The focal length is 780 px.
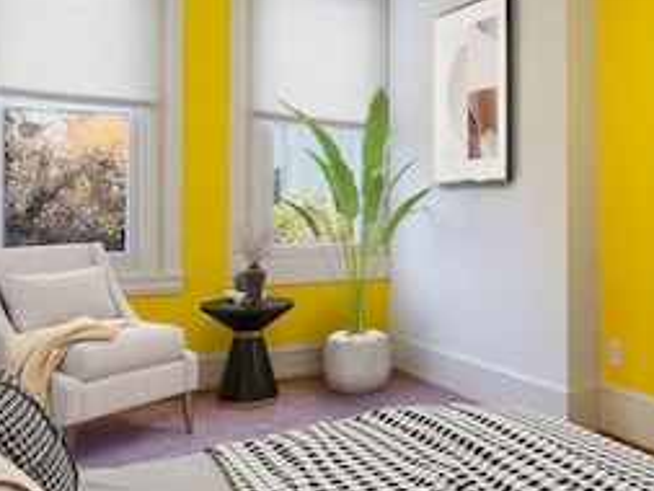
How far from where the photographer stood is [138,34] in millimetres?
4470

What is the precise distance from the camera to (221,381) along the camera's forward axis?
14.8ft

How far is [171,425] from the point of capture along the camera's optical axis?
4.00 metres

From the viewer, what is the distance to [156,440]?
3771 millimetres

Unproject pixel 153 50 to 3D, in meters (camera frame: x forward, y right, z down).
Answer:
(4.50, -0.91, -1.08)

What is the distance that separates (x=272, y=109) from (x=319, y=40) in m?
0.52

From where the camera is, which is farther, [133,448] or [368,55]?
[368,55]

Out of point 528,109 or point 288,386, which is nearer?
point 528,109

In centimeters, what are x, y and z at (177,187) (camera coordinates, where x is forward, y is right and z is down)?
(455, -79, -33)

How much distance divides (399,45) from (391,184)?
0.93m

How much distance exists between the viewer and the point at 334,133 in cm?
493

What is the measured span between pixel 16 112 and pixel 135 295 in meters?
1.11

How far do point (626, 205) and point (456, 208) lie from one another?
45.2 inches

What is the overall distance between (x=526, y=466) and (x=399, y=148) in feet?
11.6

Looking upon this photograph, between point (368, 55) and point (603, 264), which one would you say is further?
point (368, 55)

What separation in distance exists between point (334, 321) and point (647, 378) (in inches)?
85.3

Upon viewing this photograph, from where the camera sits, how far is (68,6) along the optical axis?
4327 millimetres

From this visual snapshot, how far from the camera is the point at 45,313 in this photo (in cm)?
376

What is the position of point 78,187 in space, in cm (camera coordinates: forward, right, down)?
(448, -127, -32)

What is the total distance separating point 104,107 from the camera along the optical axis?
4456 mm

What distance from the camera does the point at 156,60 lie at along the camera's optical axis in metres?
4.50
